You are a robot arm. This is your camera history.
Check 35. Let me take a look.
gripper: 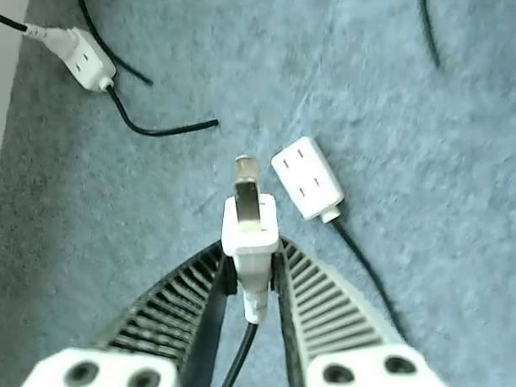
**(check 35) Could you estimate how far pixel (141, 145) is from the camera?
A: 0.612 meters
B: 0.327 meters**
B: 0.327 meters

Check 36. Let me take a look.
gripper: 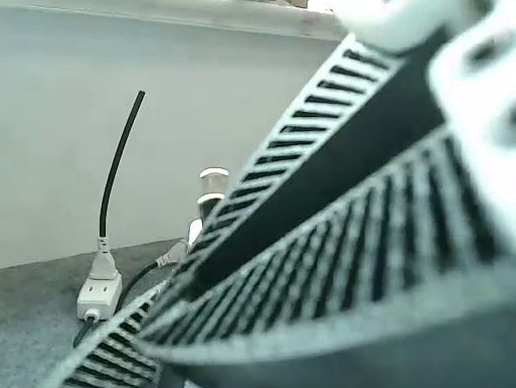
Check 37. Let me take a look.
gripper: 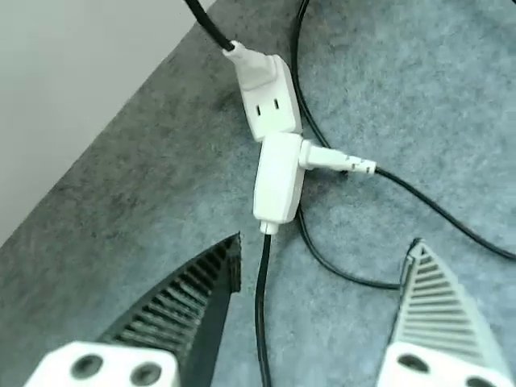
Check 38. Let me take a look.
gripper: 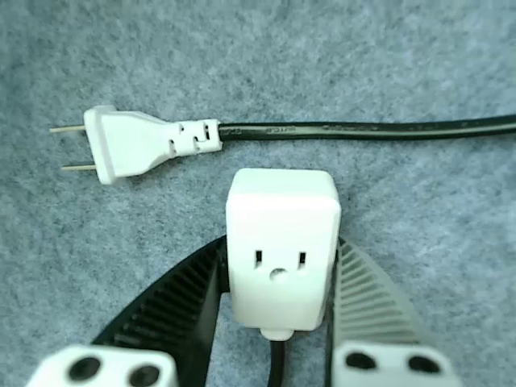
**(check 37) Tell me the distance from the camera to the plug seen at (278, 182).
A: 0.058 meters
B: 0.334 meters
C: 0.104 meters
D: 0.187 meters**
D: 0.187 meters

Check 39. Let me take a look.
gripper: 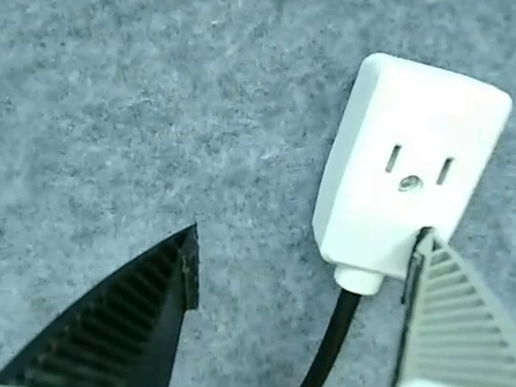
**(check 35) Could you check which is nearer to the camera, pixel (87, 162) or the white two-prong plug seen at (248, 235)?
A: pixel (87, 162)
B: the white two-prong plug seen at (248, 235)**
B: the white two-prong plug seen at (248, 235)

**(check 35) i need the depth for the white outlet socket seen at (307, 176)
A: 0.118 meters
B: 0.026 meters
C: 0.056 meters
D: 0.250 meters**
D: 0.250 meters

